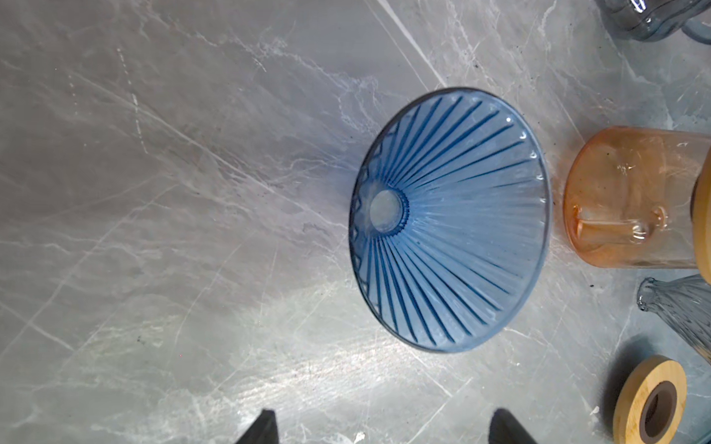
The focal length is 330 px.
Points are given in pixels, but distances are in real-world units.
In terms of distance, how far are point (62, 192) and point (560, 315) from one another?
0.326m

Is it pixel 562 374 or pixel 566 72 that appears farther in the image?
pixel 562 374

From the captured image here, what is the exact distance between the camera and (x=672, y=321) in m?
0.266

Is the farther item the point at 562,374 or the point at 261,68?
the point at 562,374

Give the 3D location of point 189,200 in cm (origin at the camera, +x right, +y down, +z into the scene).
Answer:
(-7.7, -0.9, 16.7)

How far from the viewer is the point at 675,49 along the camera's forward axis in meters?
0.282

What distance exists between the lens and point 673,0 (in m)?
0.211

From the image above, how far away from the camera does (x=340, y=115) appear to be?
0.613 feet

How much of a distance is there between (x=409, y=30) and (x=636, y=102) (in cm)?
22.4

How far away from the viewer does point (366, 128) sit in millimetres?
192

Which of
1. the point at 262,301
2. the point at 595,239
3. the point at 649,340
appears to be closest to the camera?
the point at 262,301

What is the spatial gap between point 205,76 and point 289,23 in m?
0.048

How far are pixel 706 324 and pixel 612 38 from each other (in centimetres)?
22.1

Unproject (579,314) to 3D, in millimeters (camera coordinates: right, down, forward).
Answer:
(197, 76, 273)

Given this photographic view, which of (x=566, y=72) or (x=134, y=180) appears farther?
(x=566, y=72)

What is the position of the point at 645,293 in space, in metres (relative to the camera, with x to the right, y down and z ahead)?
(0.283, 0.065, 0.298)

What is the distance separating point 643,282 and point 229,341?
36.7 cm

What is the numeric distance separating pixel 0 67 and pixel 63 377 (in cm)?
12.0

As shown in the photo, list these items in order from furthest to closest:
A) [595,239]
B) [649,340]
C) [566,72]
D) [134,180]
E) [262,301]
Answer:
[649,340], [566,72], [595,239], [262,301], [134,180]

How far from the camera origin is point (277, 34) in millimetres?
173

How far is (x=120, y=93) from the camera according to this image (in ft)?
0.509

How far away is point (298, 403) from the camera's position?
0.195 m

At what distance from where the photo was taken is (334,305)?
0.196m
